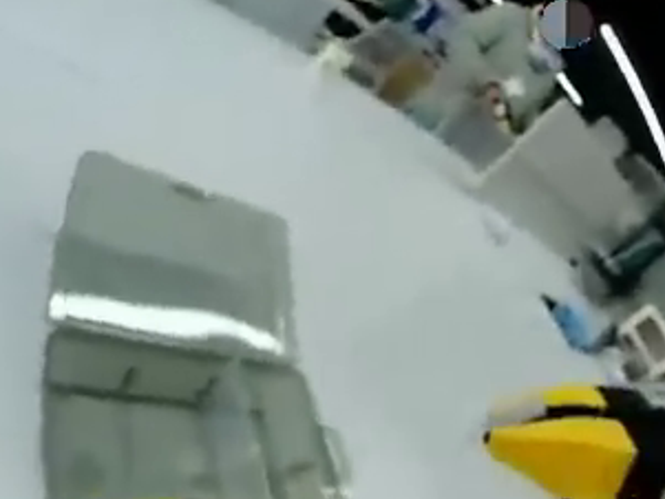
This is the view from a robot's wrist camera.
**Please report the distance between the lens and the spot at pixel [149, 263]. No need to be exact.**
Around 28 cm

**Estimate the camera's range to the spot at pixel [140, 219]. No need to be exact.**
Around 28 cm

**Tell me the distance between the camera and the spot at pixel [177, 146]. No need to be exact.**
Around 48 cm

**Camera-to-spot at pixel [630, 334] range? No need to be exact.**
Around 109 cm

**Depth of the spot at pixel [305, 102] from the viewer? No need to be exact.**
Around 87 cm

